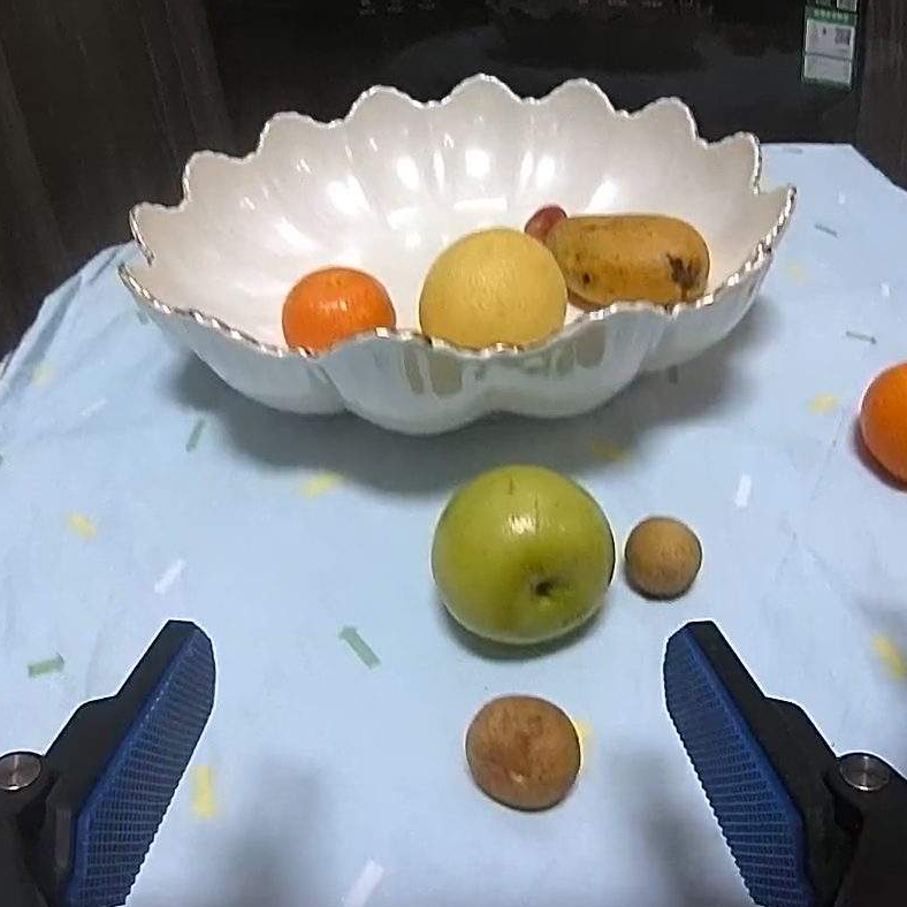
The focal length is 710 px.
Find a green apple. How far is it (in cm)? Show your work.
Location: (519, 541)
Endpoints: (432, 554), (614, 554)
Size in pixels = 614 - 432 = 182 px
Real size ≈ 4.7 cm
Depth = focal length * real size / size in pixels = 710 * 4.7 / 182 = 18.3 cm
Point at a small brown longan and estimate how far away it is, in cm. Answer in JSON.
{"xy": [519, 744], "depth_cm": 14.6}
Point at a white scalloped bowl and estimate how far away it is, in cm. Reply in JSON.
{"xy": [379, 188], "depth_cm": 37.9}
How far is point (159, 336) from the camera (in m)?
0.33
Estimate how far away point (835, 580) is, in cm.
18.9
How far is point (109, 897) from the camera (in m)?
0.07
